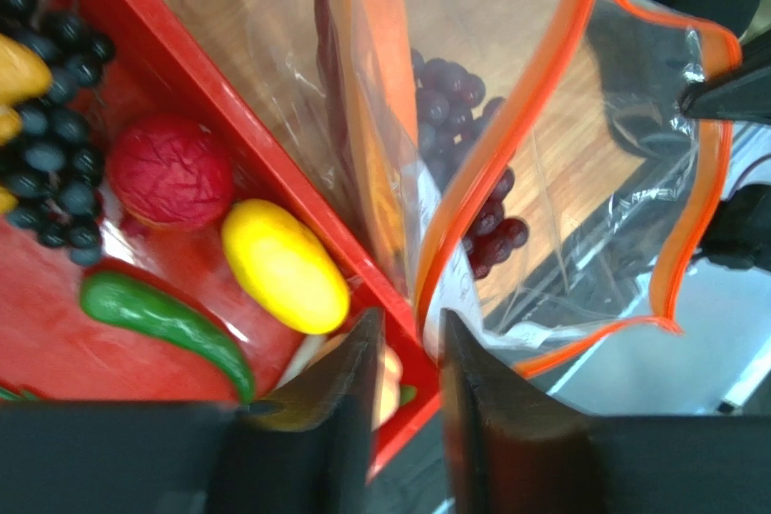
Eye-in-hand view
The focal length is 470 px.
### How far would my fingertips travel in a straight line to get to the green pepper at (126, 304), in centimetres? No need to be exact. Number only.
22

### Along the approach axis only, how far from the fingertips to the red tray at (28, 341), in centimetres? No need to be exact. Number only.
6

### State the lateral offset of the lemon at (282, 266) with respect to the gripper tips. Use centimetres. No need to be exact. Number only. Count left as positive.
+8

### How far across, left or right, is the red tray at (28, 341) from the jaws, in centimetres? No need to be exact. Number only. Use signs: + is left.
+24

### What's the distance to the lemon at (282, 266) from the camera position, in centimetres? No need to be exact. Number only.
29

